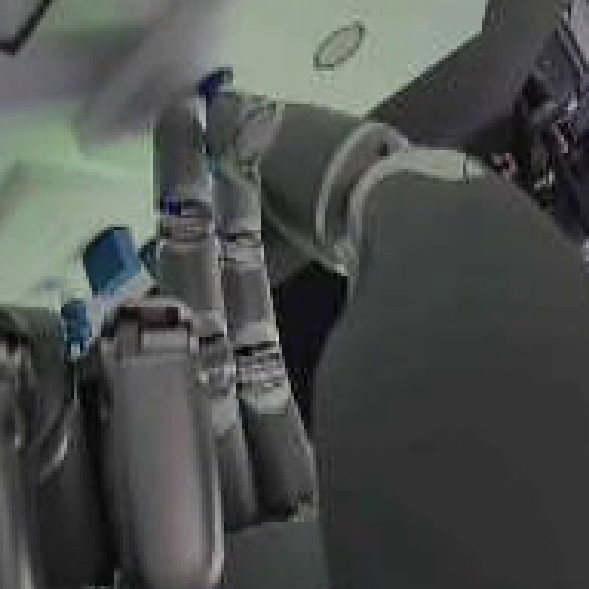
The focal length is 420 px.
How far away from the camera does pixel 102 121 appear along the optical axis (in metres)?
0.116

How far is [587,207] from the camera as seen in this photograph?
1.144m

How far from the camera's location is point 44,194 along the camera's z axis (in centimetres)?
12.8

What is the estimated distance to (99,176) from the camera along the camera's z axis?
0.139m

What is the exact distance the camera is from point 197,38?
0.346 feet

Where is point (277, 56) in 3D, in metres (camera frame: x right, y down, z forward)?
(-0.007, -0.066, 0.134)

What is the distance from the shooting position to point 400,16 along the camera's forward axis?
0.158 metres

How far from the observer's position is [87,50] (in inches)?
3.62

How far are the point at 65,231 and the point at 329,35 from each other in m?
0.121

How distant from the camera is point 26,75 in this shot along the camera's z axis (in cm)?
8.6

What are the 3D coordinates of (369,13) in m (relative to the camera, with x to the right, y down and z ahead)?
(0.028, -0.086, 0.142)

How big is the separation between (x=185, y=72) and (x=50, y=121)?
4.2cm

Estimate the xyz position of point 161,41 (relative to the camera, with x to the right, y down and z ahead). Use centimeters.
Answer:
(-3.7, -5.5, 10.2)

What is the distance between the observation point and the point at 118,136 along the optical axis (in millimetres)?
126

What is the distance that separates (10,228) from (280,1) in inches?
4.42

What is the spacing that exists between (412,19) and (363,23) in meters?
0.036
